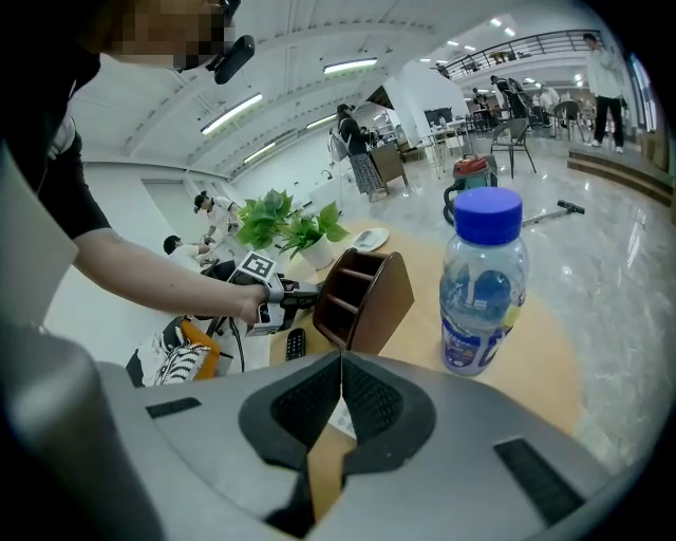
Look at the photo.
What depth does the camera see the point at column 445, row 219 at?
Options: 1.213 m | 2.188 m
1.213 m

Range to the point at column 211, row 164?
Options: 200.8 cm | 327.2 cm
327.2 cm

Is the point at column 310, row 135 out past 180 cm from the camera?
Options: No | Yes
Yes

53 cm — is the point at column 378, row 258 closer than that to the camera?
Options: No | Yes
Yes

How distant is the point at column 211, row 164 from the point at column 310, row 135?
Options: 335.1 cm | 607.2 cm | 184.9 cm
335.1 cm

